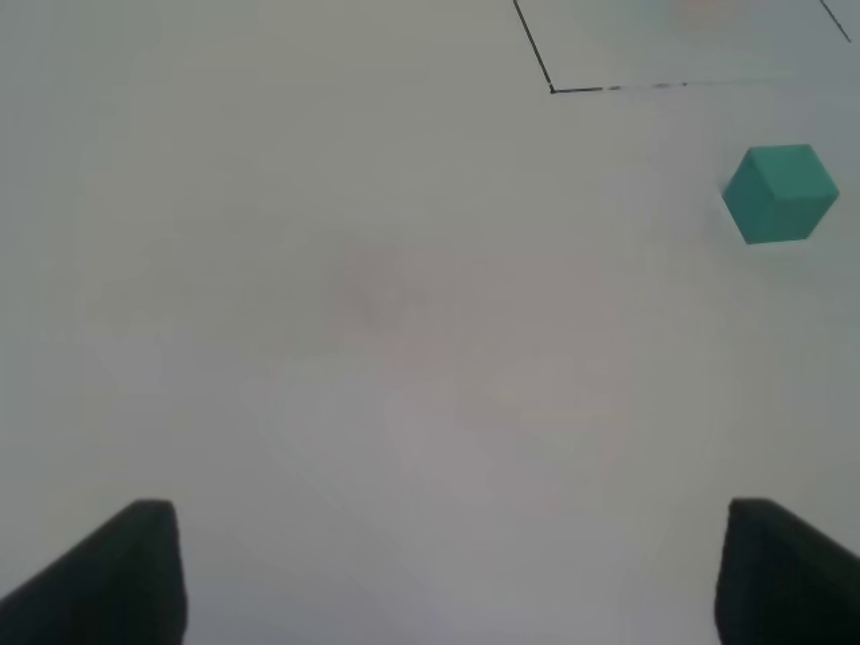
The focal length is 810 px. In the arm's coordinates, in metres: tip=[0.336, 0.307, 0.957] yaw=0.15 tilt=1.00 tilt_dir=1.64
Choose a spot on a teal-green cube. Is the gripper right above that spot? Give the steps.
Teal-green cube: pixel (781, 191)
Spot straight below the gripper: below the image
Gap right in the image ≈ 0.215 m
Gap up in the image ≈ 0.270 m
Image right, in the arm's axes = (cos(yaw), sin(yaw)) = (cos(0.15), sin(0.15)) = (0.989, 0.149)
Image up, in the arm's axes = (-sin(yaw), cos(yaw)) = (-0.149, 0.989)
Move = gap right · image right + gap up · image up = 0.215 · (0.989, 0.149) + 0.270 · (-0.149, 0.989) = (0.172, 0.299) m
New position = tip + move = (0.336, 0.307) + (0.172, 0.299) = (0.508, 0.606) m
Length of the move = √(0.172² + 0.299²) = 0.345 m
Lined up (within 0.02 m)? 0.345 ≥ 0.02, so no
